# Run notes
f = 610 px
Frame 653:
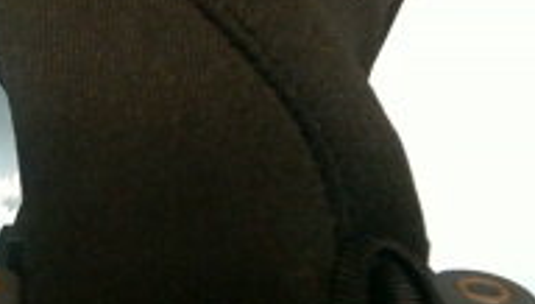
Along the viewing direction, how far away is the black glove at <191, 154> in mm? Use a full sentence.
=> From where the picture was taken, the black glove at <191, 154> is about 73 millimeters away.
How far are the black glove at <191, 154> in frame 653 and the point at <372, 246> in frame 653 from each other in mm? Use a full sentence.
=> The distance from the black glove at <191, 154> in frame 653 to the point at <372, 246> in frame 653 is 26 millimeters.
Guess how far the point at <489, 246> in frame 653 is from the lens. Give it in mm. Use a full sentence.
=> The depth of the point at <489, 246> in frame 653 is 157 millimeters.
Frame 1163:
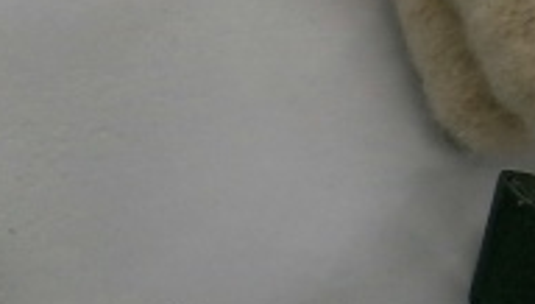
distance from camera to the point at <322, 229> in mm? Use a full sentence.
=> From the lens, the point at <322, 229> is about 106 millimeters away.
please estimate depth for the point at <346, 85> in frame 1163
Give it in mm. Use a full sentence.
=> The point at <346, 85> in frame 1163 sits 122 millimeters from the camera.
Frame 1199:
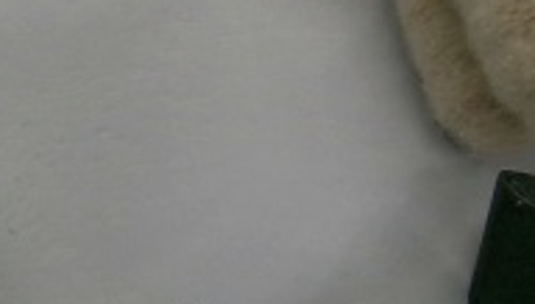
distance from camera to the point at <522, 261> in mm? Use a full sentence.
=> The picture puts the point at <522, 261> at a depth of 85 millimeters.
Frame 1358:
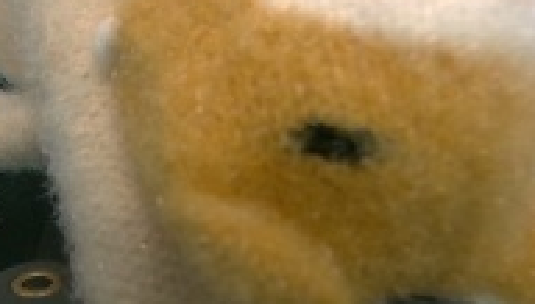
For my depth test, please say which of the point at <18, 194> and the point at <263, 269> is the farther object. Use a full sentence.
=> Of the point at <18, 194> and the point at <263, 269>, the one sitting further away is the point at <18, 194>.
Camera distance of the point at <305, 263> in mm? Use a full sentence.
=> The distance from the camera to the point at <305, 263> is 61 millimeters.
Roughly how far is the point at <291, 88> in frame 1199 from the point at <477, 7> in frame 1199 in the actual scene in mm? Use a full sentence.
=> distance from the point at <291, 88> in frame 1199 to the point at <477, 7> in frame 1199 is roughly 35 millimeters
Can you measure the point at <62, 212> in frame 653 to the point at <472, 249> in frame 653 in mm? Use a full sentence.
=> Measured point to point, the point at <62, 212> in frame 653 and the point at <472, 249> in frame 653 are 114 millimeters apart.
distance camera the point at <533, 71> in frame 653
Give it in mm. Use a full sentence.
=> From the look of it, the point at <533, 71> in frame 653 is 168 millimeters from the camera.
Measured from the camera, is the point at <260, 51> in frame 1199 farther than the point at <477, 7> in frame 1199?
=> yes
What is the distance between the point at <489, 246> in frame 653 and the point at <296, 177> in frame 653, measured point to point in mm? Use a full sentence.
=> The segment joining the point at <489, 246> in frame 653 and the point at <296, 177> in frame 653 has a length of 97 millimeters.
